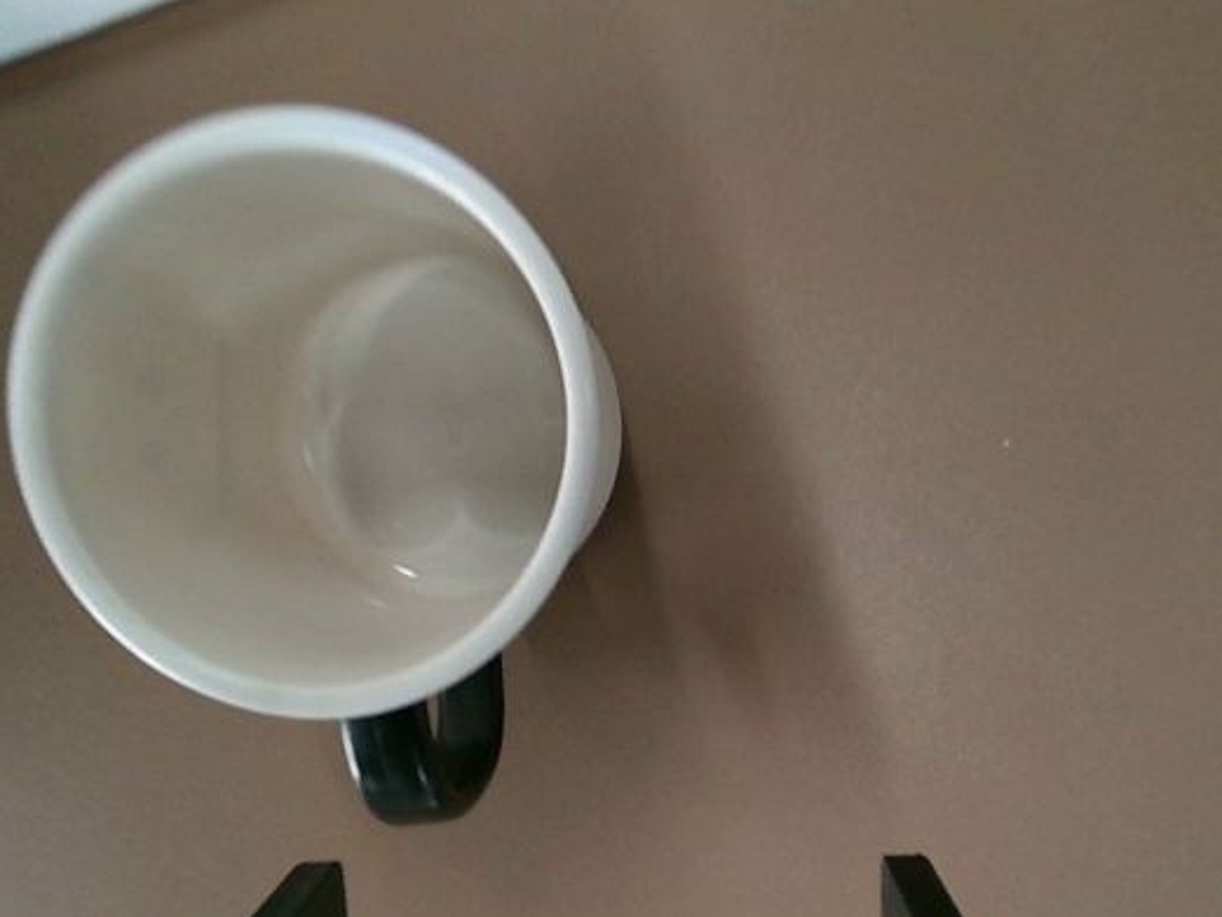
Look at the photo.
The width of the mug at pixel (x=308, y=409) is 9.7 cm.
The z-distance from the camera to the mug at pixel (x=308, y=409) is 22.8 cm.
